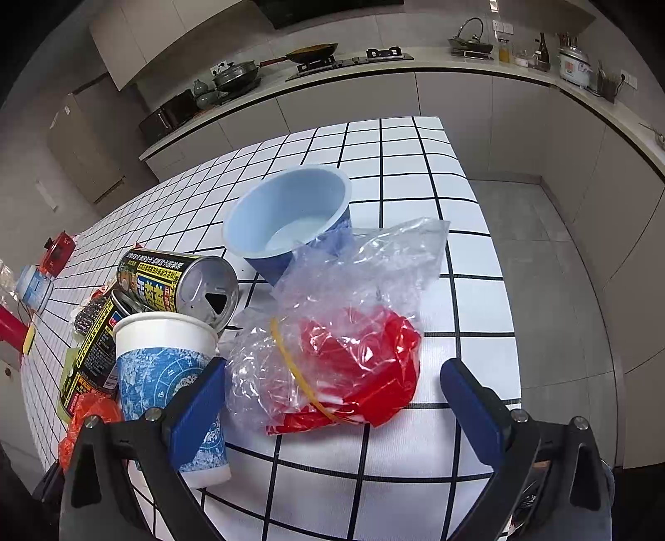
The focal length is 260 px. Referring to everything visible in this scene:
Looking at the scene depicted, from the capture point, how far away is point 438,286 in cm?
14.5

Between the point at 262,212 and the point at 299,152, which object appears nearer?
the point at 262,212

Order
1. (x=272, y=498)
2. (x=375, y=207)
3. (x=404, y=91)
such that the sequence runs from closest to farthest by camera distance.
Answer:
1. (x=272, y=498)
2. (x=375, y=207)
3. (x=404, y=91)

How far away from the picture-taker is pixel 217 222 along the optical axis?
0.811 ft

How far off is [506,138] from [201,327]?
170.4cm

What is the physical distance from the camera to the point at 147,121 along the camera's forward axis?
130.0 cm

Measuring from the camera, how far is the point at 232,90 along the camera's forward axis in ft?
4.12

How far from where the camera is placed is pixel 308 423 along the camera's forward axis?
0.305 feet

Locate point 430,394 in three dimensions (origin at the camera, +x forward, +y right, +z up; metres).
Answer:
(0.114, 0.048, -0.053)

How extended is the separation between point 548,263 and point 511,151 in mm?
729

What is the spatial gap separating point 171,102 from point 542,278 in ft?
8.63

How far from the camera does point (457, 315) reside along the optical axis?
13.2cm

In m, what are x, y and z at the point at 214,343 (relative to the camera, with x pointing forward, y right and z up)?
(0.123, -0.064, -0.030)

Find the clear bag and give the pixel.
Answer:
[332,333]

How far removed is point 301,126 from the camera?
127.4 centimetres

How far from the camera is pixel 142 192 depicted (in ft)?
5.31

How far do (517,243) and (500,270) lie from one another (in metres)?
1.29

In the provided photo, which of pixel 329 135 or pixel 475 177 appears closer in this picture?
pixel 329 135
